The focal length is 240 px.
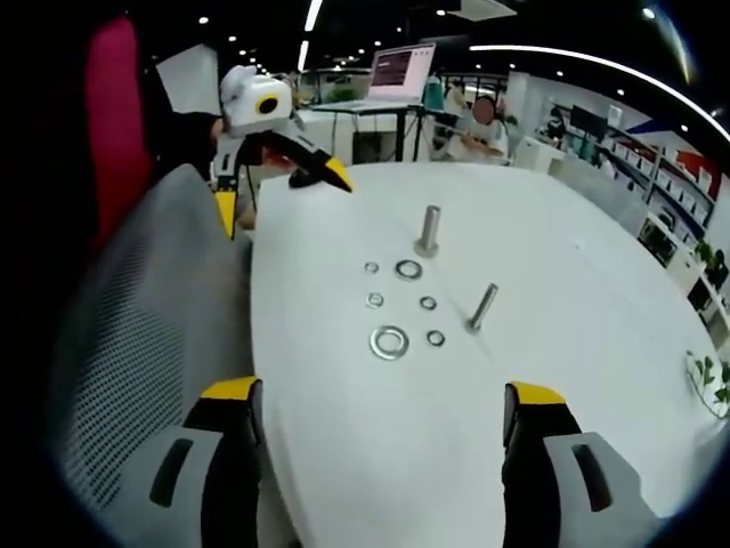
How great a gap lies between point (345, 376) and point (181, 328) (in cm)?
15.3

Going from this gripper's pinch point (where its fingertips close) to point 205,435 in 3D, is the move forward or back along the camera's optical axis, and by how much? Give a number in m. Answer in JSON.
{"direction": "back", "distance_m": 0.069}

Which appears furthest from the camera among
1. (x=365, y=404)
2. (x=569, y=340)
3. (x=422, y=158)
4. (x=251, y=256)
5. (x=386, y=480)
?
(x=422, y=158)

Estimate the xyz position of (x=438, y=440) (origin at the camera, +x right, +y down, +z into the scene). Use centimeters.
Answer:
(5.1, 12.6, 15.5)

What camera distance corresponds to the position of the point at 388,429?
16.3 centimetres

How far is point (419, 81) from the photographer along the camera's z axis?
57.5 centimetres

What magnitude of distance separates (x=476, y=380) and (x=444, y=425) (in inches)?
2.08

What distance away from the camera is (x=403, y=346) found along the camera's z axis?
0.220 meters

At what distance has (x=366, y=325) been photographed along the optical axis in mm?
237

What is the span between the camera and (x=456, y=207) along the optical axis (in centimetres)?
44.3

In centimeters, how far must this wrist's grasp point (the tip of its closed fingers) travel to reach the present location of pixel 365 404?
6.7

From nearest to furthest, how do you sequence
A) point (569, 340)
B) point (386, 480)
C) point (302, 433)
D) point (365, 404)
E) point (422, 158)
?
1. point (386, 480)
2. point (302, 433)
3. point (365, 404)
4. point (569, 340)
5. point (422, 158)

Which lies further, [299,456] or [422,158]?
[422,158]

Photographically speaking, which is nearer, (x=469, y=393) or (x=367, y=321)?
(x=469, y=393)

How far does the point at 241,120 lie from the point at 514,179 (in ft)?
2.589

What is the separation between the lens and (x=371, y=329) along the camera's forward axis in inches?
9.19

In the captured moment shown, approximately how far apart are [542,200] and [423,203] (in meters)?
0.417

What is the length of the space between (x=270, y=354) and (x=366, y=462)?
13.0 centimetres

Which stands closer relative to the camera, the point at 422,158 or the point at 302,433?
the point at 302,433

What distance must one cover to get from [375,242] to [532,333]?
9.38 inches

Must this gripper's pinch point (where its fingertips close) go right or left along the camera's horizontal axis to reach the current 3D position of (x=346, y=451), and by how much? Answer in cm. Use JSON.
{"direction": "left", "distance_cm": 2.4}

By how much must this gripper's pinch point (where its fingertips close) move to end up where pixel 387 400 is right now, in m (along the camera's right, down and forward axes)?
(0.008, 0.038, 0.056)

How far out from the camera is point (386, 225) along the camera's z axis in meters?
0.374

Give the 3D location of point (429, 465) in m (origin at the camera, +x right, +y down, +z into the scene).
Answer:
(0.043, 0.140, 0.140)

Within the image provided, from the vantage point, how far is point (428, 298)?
265 millimetres

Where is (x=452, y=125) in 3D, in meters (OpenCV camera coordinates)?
(0.873, -1.700, 2.178)

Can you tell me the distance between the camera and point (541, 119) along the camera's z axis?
117.79 inches
